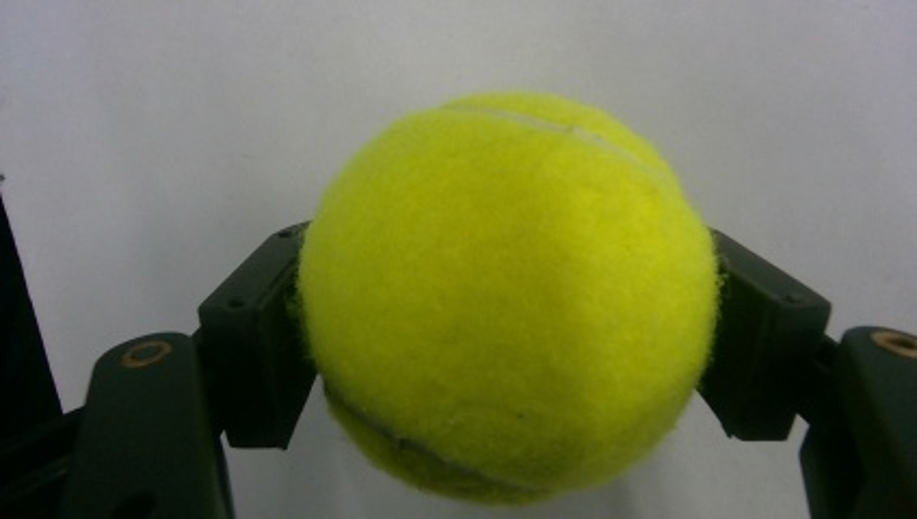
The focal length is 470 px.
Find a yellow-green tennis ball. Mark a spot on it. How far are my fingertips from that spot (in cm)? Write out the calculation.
Where the fingertips would meet: pixel (494, 286), depth ≈ 11.2 cm
Yellow-green tennis ball: pixel (507, 271), depth ≈ 6.1 cm
Forward = object depth - fingertip depth = 6.1 - 11.2 = -5.1 cm
Right of the fingertips ≈ -0.2 cm
Down from the fingertips ≈ -0.5 cm
Distance = √(forward² + right² + down²) = √((-5.1)² + (-0.2)² + (-0.5)²) = 5.1 cm
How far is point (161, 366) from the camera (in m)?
0.067
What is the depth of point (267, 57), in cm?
12.5
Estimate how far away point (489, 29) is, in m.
0.125
